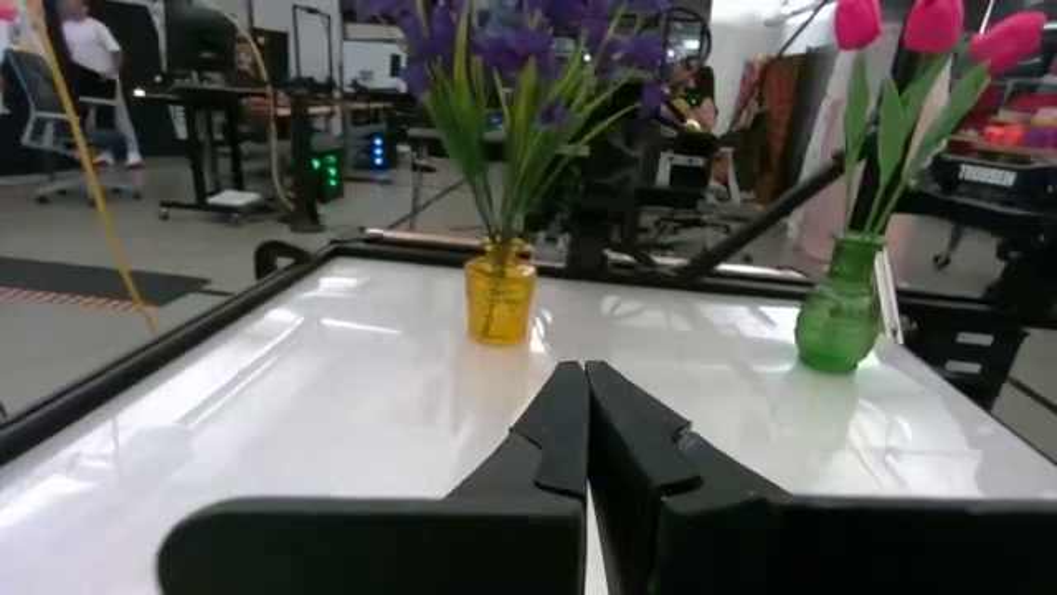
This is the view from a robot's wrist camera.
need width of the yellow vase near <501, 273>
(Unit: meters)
I'd estimate 0.064m.

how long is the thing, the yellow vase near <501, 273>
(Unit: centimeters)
10.1cm or so.

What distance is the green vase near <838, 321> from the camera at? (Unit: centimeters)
The depth is 51.2cm.

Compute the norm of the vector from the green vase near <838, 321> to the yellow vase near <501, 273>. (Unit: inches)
It comes to 12.9in.

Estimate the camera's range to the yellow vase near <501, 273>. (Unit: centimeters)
Its depth is about 52.3cm.

